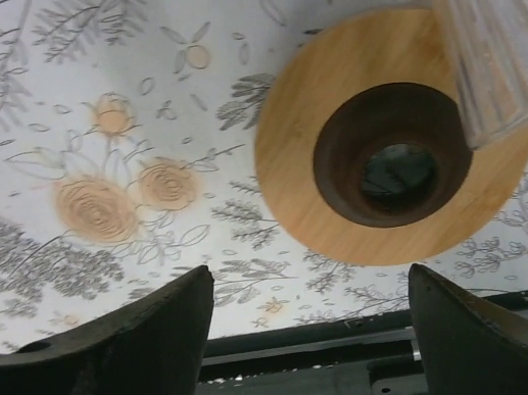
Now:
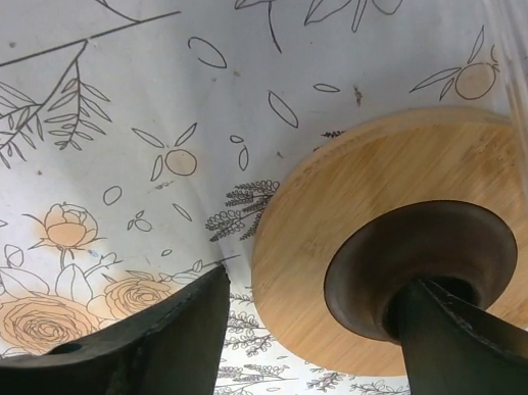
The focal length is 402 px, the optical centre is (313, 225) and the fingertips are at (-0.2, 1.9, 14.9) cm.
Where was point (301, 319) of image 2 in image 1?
[297, 203]
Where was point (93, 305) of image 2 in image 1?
[130, 190]
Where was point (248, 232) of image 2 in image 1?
[250, 122]
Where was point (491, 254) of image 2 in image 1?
[443, 125]
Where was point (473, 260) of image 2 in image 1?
[429, 131]
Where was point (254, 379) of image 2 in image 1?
[261, 275]
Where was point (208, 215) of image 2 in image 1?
[218, 106]
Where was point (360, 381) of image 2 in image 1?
[353, 283]
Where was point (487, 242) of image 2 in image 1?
[439, 115]
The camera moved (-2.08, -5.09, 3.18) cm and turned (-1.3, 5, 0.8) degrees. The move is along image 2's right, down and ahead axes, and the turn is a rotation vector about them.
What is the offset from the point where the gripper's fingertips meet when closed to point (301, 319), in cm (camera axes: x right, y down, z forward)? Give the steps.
In image 1: (297, 203)
Lens distortion: small
Without the rotation = (297, 203) rotated by (1.3, -5, -0.8) degrees = (261, 194)
Shift in y = 194 − 319 = -125 px
Pixels from centre = 194 − 225 = -31 px
Depth = (focal length × move down − pixels from centre × move ahead) / shift = (402 × (-5.09) − (-31) × 3.18) / (-125) = (-2046.18 − (-98.58)) / (-125) = -1947.6 / (-125) = 15.6 cm
Right of the camera = (x − centre x) × depth / focal length = (301 − 313) × 15.6 / 402 = -0.5 cm
Down from the camera = (y − centre y) × depth / focal length = (319 − 225) × 15.6 / 402 = 3.6 cm
From the fingertips = (right, down, depth) − fingertips = (-0.5, 3.6, 15.6) − (-0.2, 1.9, 14.9) = (-0.3, 1.7, 0.7) cm
If I closed now, would that point be between the fingertips? maybe
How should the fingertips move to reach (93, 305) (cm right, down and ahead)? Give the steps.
In image 1: (130, 190)
Lens distortion: small
Without the rotation = (130, 190) rotated by (1.3, -5, -0.8) degrees = (85, 182)
Shift in y = 182 − 305 = -123 px
Pixels from centre = 182 − 225 = -43 px
Depth = (focal length × move down − pixels from centre × move ahead) / shift = (402 × (-5.09) − (-43) × 3.18) / (-123) = (-2046.18 − (-136.74)) / (-123) = -1909.44 / (-123) = 15.5 cm
Right of the camera = (x − centre x) × depth / focal length = (93 − 313) × 15.5 / 402 = -8.5 cm
Down from the camera = (y − centre y) × depth / focal length = (305 − 225) × 15.5 / 402 = 3.1 cm
From the fingertips = (right, down, depth) − fingertips = (-8.5, 3.1, 15.5) − (-0.2, 1.9, 14.9) = (-8.3, 1.2, 0.6) cm
If I closed now, would that point be between the fingertips? no
